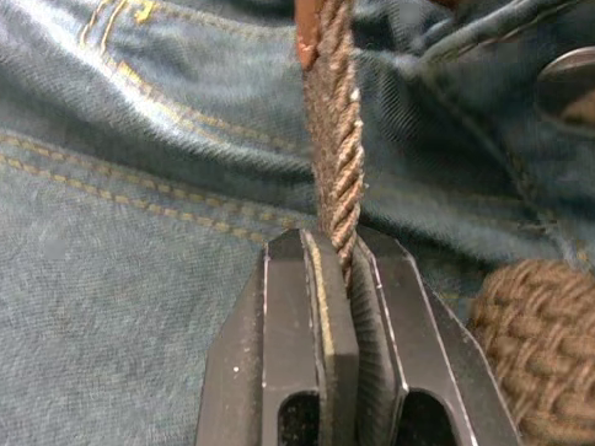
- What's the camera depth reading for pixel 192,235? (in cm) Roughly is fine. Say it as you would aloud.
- twelve centimetres
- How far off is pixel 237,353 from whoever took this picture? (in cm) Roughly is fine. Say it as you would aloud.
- six centimetres
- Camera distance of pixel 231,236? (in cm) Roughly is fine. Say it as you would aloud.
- twelve centimetres
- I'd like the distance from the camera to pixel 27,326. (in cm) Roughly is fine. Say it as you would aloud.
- eleven centimetres
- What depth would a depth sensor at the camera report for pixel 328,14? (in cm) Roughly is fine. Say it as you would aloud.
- eight centimetres
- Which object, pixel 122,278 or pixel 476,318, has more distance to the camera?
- pixel 122,278
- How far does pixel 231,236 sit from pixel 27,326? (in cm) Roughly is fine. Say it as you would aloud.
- five centimetres
